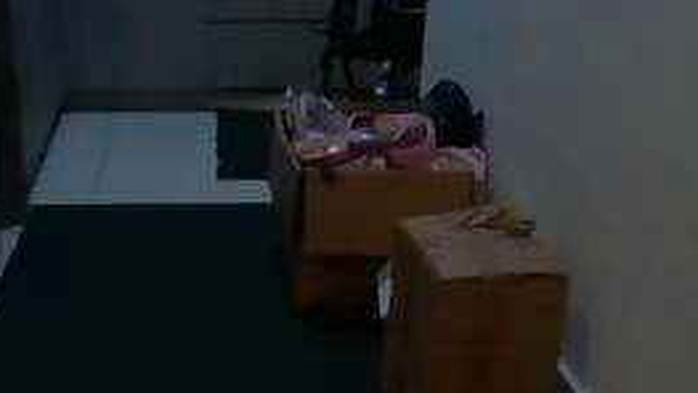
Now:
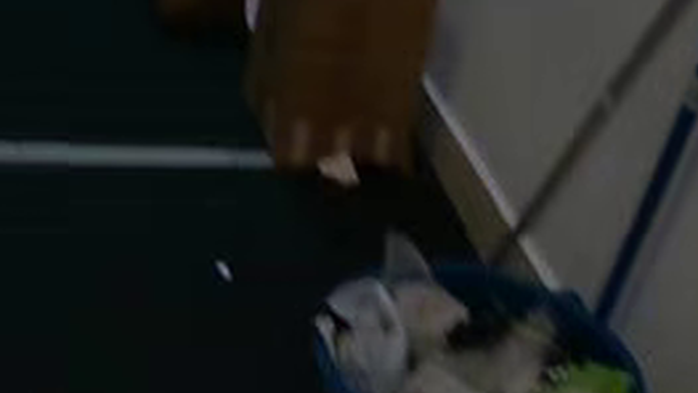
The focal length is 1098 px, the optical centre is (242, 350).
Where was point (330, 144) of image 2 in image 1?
out of view
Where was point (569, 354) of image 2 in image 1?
out of view
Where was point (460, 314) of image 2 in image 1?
out of view
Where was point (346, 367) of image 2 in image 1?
out of view
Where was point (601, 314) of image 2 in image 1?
out of view
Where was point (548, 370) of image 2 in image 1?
out of view
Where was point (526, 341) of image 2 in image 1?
out of view
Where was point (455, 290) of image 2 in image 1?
out of view
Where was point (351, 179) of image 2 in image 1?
out of view
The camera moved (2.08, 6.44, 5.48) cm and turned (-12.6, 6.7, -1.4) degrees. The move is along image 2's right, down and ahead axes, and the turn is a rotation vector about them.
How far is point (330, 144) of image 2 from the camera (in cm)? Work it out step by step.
In image 1: out of view, so can't triangulate
Depth ≈ 166.4 cm
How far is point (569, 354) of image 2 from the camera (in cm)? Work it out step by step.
In image 1: out of view, so can't triangulate
Depth ≈ 102.9 cm
